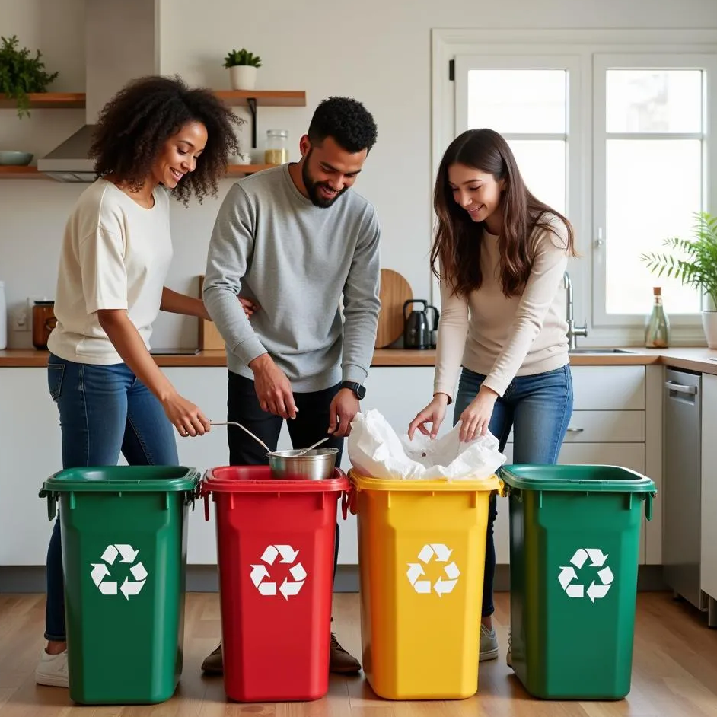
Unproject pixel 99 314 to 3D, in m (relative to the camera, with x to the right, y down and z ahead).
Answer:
(-0.59, -0.10, 2.14)

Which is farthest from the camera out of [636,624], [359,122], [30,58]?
[30,58]

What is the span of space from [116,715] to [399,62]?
8.80 ft

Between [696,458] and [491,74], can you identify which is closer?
[696,458]

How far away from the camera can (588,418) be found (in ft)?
10.9

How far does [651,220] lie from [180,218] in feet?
6.30

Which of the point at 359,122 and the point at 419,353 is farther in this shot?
the point at 419,353

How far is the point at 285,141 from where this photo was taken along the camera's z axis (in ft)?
12.3

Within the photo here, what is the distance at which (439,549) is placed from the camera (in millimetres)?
2182

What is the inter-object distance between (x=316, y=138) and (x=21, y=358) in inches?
61.4

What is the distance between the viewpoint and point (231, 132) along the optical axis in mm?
2373

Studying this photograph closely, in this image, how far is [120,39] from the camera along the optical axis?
360 centimetres

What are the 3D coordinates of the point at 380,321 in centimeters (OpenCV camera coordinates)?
(9, -15, 380)

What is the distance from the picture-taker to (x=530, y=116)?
387 cm

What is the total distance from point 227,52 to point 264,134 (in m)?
0.35

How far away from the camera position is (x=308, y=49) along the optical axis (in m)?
3.79

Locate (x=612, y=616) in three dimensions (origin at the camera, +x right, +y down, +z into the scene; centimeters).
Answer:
(59, 60, 221)

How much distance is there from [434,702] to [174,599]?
0.66m

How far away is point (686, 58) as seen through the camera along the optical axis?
3850mm

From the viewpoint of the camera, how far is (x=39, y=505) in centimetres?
327

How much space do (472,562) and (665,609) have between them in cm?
127

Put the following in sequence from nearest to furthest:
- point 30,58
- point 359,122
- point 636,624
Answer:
1. point 359,122
2. point 636,624
3. point 30,58

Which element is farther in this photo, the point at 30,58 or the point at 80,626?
the point at 30,58
